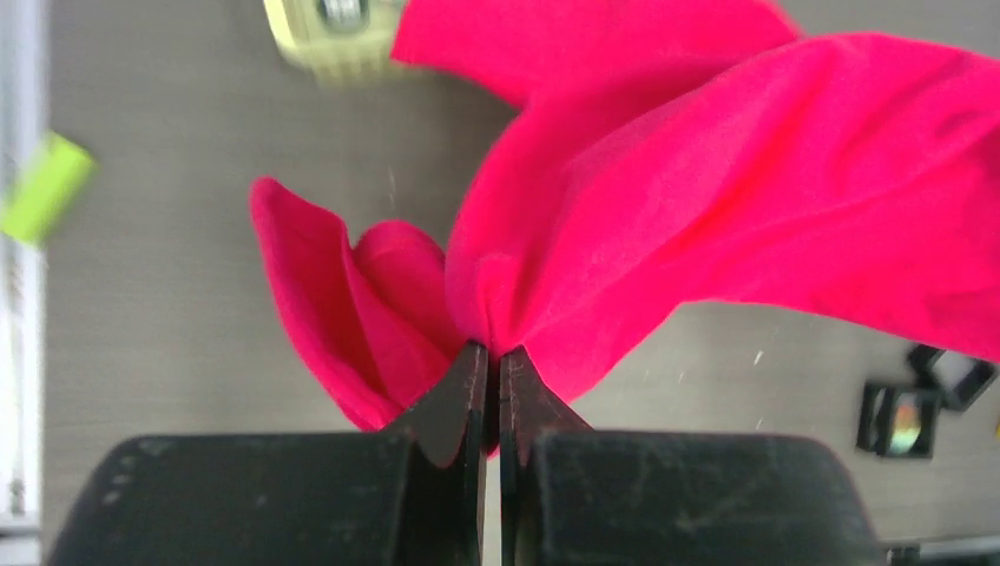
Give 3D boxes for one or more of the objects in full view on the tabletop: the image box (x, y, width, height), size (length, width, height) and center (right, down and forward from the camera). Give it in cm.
black plastic part: [856, 381, 86, 78], [7.6, 7.1, 2.2], [39.8, 13.7, 50.3] cm

